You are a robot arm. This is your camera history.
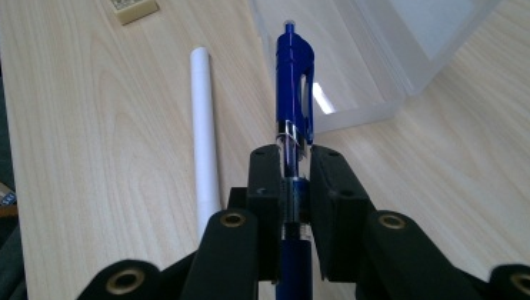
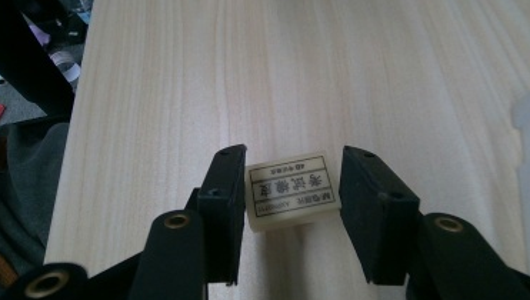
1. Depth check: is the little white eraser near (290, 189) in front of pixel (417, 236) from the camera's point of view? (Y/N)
N
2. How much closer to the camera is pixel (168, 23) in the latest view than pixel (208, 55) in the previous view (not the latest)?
3.8 cm
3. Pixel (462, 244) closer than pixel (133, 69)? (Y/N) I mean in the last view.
Y
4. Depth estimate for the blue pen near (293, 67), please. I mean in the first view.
about 11.2 cm
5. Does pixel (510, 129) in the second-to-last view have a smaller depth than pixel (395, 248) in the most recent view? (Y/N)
N
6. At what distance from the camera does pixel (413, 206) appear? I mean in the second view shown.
about 7.0 cm
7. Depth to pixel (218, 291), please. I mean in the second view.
about 12.3 cm
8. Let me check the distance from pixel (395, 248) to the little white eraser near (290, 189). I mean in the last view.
about 5.4 cm
